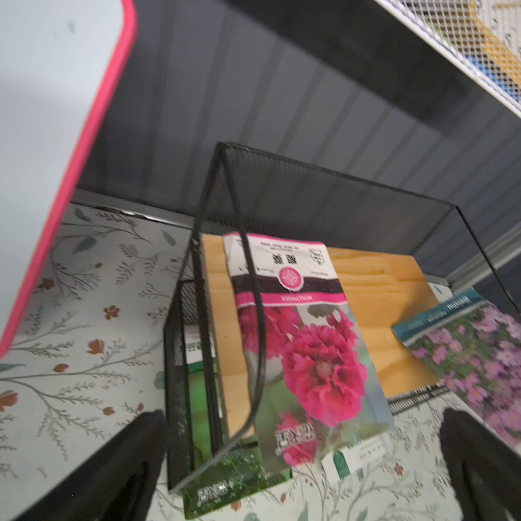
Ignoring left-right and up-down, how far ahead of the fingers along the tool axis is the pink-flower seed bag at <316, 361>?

approx. 10.7 centimetres

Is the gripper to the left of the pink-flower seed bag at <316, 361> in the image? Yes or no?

yes

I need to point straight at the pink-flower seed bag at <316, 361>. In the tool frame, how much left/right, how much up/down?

right 1.4 centimetres, then down 8.1 centimetres

